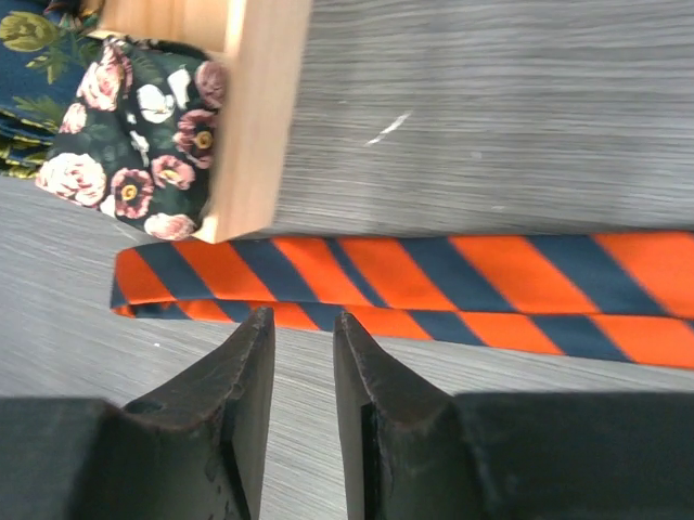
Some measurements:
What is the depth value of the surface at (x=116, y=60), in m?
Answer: That's 0.17 m.
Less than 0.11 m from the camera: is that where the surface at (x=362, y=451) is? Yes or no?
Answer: yes
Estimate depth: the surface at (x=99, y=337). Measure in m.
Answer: 0.35 m.
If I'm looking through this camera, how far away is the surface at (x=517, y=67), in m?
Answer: Maybe 0.19 m.
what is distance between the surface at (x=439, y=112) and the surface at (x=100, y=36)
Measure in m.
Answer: About 0.15 m apart.
